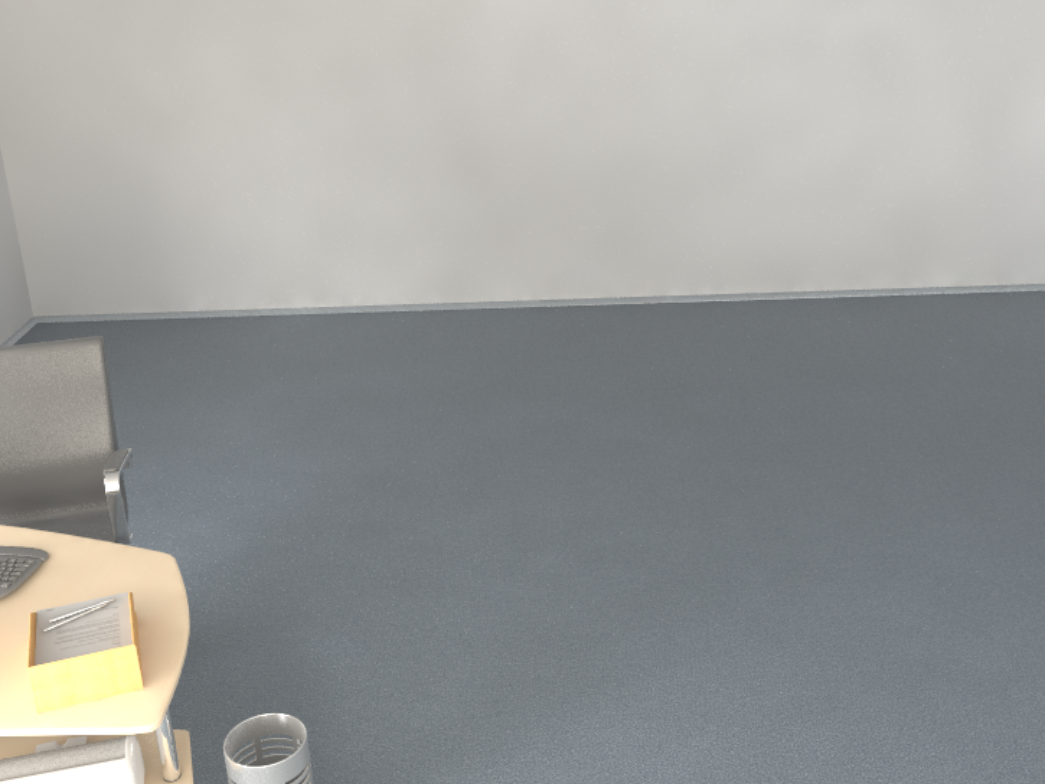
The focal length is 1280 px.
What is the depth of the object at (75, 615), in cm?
297.6
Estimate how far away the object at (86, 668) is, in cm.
292.7
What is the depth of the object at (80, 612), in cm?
300.3
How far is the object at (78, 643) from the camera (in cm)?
290.7
